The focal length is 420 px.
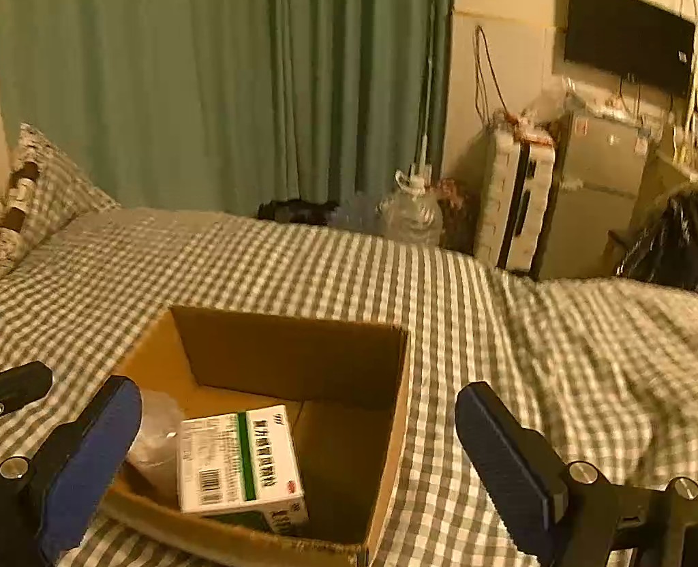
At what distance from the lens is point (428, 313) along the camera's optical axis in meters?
0.520

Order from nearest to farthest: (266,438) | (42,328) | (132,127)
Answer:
(266,438) < (42,328) < (132,127)

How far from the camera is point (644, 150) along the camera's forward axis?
1425 mm

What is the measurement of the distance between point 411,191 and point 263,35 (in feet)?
3.845

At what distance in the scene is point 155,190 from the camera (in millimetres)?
1323

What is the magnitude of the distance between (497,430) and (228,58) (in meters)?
1.866

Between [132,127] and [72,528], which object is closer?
[72,528]

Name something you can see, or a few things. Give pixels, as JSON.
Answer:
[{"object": "open cardboard box", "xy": [389, 422]}]

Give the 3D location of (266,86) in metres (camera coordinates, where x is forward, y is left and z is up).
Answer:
(2.031, 0.418, 1.049)

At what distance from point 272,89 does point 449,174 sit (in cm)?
105.2

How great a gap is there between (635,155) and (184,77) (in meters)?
1.859

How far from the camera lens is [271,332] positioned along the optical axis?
358 millimetres

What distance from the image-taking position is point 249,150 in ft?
6.484

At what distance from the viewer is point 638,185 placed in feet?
4.922

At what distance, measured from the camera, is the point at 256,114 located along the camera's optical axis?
6.443ft

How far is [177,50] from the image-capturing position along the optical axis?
123.0 cm

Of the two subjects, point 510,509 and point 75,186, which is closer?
point 510,509

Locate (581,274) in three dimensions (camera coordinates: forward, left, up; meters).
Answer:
(1.750, -1.092, 0.028)
